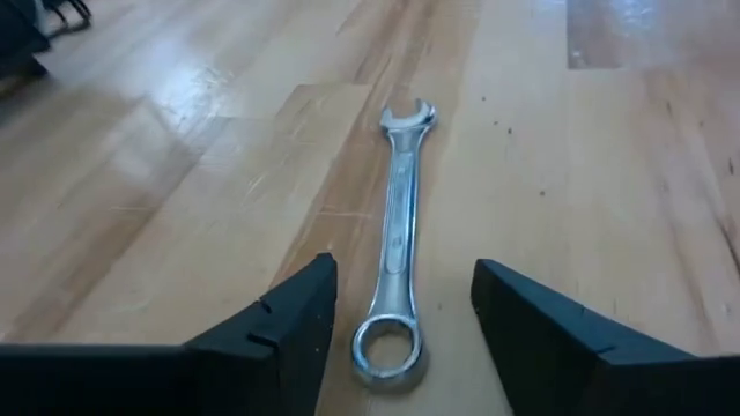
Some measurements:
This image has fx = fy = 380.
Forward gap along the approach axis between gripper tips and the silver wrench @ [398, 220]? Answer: Something like 2.0 cm.
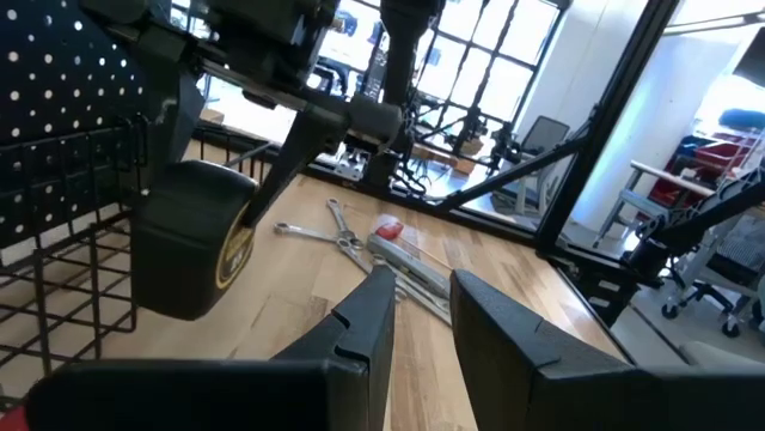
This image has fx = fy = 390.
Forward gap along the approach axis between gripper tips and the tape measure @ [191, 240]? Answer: Something like 9.2 cm.
